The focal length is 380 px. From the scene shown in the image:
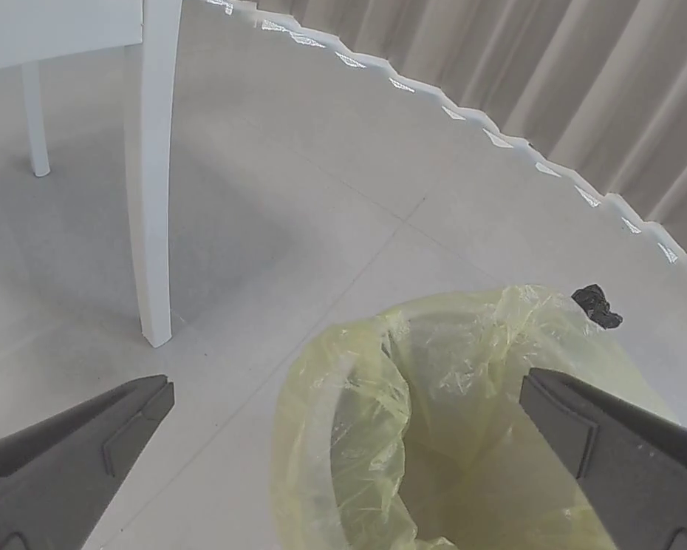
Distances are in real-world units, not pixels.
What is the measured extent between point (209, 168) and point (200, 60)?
522 mm

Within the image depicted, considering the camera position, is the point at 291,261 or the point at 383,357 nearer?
the point at 383,357

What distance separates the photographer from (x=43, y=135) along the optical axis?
1.522 feet

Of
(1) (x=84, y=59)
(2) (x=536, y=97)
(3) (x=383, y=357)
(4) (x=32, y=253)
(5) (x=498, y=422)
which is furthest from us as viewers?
(2) (x=536, y=97)

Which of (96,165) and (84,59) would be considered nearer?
(96,165)

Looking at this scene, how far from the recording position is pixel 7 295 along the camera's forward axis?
0.387 meters

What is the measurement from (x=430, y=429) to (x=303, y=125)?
0.733 meters

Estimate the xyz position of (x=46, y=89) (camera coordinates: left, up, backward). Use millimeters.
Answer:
(679, 382, -651)

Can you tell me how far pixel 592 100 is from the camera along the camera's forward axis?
0.920 meters

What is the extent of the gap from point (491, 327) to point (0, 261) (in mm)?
581

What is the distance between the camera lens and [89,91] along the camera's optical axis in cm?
68.7

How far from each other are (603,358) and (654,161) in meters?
1.094

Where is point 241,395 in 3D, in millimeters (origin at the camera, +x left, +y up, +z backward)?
(114, -140, -431)

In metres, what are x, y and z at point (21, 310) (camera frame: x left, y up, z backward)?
(0.388, -0.062, -0.385)

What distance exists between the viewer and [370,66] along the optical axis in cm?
126.9

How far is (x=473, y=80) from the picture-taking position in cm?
109.1

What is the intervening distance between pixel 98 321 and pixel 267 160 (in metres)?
0.439

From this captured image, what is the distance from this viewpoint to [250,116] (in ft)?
2.650

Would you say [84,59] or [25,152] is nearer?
[25,152]

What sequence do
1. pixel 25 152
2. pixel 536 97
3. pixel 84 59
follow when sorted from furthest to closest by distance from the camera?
1. pixel 536 97
2. pixel 84 59
3. pixel 25 152

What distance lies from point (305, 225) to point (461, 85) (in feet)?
2.847

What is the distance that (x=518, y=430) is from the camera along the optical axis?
12.04 inches

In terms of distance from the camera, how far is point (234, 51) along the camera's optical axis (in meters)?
1.029
